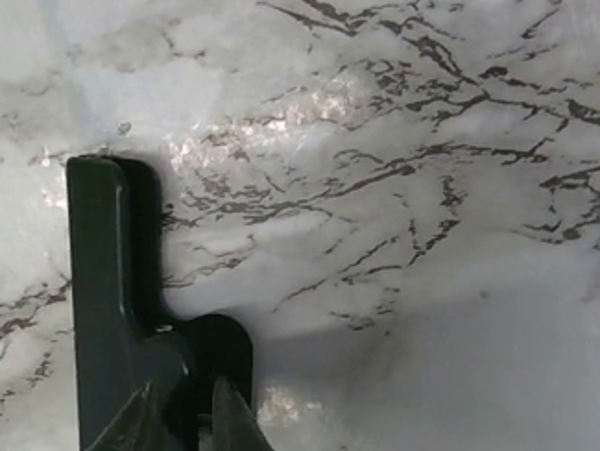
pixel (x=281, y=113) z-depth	149 mm
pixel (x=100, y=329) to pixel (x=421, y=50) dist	90 mm
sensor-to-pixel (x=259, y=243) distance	155 mm
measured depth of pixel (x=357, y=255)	150 mm
